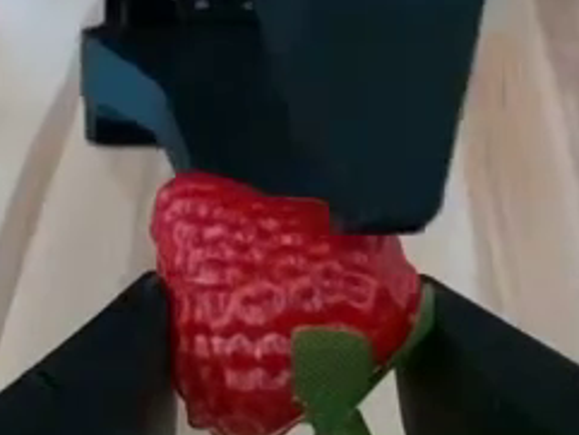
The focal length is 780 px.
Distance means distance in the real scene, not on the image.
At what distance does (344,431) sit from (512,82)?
0.292 m

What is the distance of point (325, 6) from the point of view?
8.3 cm

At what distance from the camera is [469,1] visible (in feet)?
0.283

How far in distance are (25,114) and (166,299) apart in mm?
301

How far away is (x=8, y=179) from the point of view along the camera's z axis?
0.339m

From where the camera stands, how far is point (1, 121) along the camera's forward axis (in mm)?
363

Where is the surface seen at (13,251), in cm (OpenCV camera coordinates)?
(-11.5, 1.4, 31.4)

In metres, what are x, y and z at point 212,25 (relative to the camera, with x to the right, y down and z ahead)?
(-0.016, -0.040, 0.160)

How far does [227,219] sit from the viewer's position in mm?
97

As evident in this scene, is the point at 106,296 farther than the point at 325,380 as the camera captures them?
Yes

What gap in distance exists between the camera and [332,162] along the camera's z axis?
8.3 centimetres

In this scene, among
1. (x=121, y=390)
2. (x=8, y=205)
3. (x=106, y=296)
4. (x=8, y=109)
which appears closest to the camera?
(x=121, y=390)

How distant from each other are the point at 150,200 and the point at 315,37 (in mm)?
252

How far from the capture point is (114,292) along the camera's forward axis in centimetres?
30.0

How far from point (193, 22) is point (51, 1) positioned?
29.8 centimetres

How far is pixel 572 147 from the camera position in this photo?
0.333 metres

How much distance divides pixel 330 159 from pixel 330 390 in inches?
1.00

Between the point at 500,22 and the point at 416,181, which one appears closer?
the point at 416,181

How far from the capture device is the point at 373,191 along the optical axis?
8.3 cm

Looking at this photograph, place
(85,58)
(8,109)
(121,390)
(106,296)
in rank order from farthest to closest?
1. (8,109)
2. (106,296)
3. (85,58)
4. (121,390)

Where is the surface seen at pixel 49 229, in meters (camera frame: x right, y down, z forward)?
(-0.101, 0.005, 0.320)

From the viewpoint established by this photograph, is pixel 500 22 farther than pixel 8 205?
Yes
